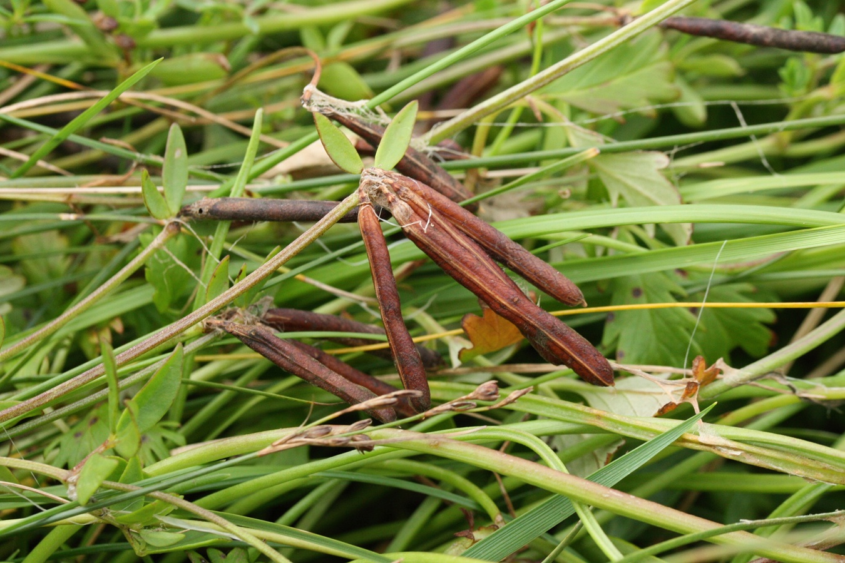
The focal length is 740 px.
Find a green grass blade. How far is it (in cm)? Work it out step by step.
Position in the image: (82, 120)
Edges: (12, 176), (159, 59)
Span in pixels = √((159 − 12)² + (176 − 59)²) = 188 px
Actual span ≈ 2.0 cm
Depth = focal length × actual span / span in pixels = 740 × 2.0 / 188 = 7.9 cm
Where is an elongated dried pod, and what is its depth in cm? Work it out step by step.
Position in the image: (494, 286)
Edges: (363, 178), (612, 384)
Span in pixels = √((612 − 363)² + (384 − 178)²) = 323 px
Actual span ≈ 2.9 cm
Depth = focal length × actual span / span in pixels = 740 × 2.9 / 323 = 6.6 cm
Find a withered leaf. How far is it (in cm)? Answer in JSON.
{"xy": [487, 333], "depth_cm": 7.6}
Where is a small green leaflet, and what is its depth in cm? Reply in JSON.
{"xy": [154, 395], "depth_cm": 6.3}
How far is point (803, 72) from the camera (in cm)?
9.7
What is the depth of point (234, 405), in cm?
8.7
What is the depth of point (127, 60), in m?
0.102
